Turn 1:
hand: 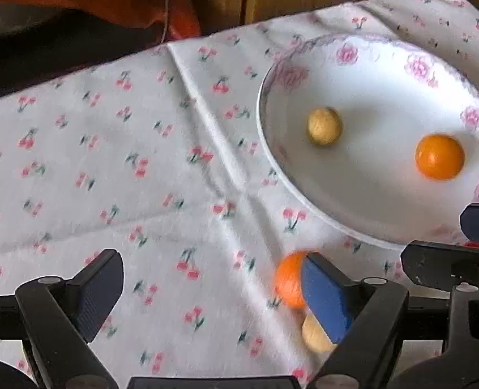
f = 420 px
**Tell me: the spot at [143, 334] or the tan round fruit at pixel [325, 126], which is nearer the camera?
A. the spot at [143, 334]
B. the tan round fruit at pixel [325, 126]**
A

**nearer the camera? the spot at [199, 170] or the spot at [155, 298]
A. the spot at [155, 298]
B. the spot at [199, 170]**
A

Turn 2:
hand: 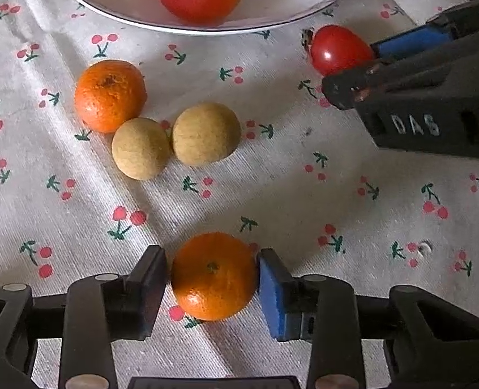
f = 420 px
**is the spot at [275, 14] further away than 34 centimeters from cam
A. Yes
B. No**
B

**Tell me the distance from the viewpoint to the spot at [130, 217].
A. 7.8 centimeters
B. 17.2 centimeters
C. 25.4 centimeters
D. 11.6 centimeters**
B

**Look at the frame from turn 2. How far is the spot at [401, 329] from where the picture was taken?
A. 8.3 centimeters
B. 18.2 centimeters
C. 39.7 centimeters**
A

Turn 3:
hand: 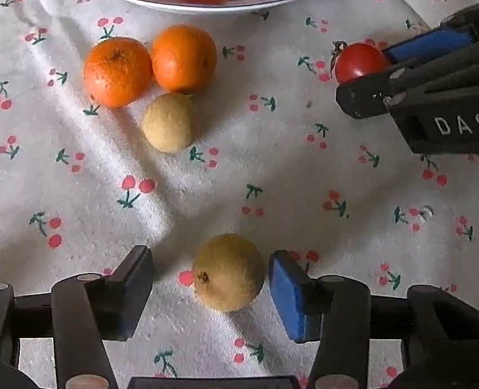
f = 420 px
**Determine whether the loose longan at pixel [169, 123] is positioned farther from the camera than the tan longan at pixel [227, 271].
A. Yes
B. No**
A

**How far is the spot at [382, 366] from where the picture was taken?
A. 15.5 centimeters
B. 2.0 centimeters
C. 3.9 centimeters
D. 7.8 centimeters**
A

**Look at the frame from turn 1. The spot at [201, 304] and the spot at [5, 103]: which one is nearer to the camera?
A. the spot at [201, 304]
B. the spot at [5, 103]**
A

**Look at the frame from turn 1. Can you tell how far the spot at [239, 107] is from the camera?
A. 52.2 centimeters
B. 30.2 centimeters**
B

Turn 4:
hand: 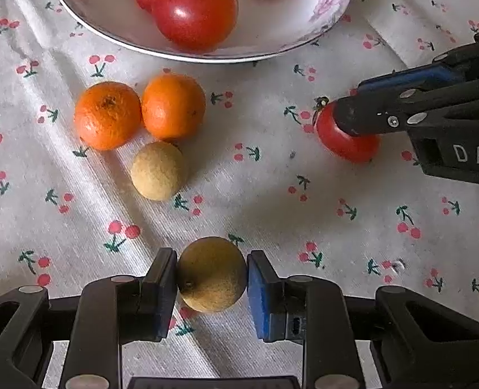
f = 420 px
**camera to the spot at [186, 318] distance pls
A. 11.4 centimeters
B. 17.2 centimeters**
B

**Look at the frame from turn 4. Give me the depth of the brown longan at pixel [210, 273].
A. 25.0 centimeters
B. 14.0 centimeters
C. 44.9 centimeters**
B

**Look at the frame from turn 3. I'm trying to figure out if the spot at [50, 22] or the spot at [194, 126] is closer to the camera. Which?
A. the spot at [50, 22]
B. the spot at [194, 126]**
B

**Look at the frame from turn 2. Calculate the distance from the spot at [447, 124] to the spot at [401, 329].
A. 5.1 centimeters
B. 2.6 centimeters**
A

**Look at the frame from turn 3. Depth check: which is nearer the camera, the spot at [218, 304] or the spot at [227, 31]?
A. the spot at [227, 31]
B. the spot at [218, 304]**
B

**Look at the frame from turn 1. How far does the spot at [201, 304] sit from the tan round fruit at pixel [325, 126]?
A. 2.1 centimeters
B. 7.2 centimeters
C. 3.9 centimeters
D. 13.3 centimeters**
D

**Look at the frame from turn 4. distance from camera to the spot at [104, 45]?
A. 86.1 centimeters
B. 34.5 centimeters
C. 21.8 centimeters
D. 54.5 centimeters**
C

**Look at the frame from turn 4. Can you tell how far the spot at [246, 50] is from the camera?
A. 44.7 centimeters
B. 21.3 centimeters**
B

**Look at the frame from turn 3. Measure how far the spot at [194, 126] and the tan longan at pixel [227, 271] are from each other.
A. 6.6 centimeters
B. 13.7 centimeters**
A

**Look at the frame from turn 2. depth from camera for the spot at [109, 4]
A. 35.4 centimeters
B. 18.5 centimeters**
B

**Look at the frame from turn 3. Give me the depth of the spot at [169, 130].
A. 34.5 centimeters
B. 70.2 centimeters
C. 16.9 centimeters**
C

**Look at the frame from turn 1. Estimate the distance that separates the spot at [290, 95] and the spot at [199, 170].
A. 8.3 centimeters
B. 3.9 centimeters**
A

